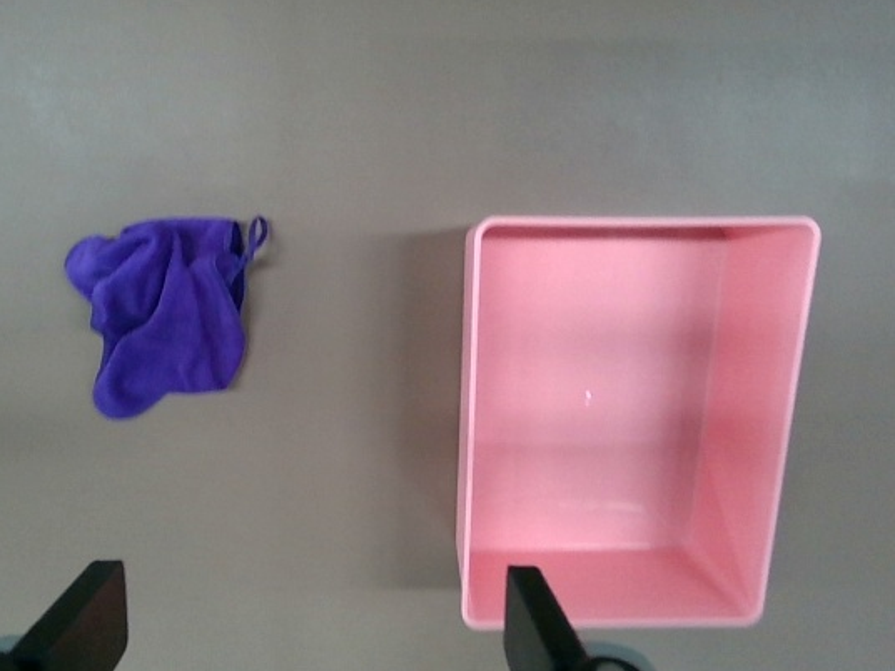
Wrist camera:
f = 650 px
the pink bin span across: 9.6 inches.
